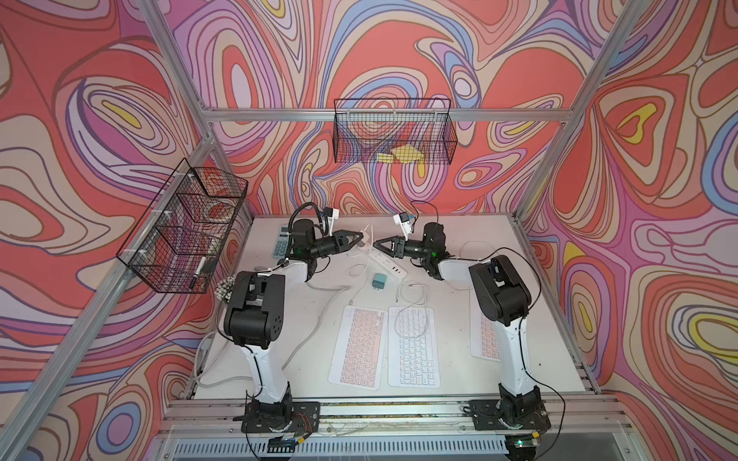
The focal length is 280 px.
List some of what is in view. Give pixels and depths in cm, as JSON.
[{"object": "teal USB charger", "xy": [379, 281], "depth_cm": 99.9}, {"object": "yellow sticky notes", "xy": [405, 154], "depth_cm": 93.3}]
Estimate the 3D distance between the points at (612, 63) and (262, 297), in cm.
110.4
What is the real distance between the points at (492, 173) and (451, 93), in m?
0.376
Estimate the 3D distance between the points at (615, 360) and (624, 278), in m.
0.235
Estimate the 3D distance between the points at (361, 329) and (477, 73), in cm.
86.5
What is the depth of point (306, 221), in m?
0.798
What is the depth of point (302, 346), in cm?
87.5
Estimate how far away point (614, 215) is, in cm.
77.1
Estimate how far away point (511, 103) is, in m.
0.913
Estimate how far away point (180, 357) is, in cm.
82.7
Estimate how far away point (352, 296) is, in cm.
98.3
